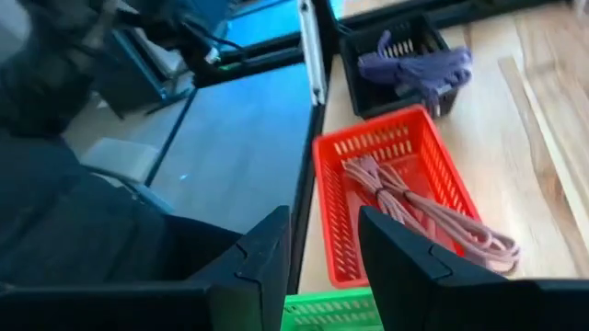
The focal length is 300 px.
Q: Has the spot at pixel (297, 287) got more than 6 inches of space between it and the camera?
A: Yes.
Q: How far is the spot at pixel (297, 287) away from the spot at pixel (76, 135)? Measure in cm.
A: About 336.8 centimetres.
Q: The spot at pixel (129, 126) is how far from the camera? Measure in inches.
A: About 99.2 inches.
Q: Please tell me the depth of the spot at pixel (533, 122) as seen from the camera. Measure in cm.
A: About 29.4 centimetres.
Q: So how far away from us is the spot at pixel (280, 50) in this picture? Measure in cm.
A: About 54.6 centimetres.
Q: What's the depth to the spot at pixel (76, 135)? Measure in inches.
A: About 112.2 inches.
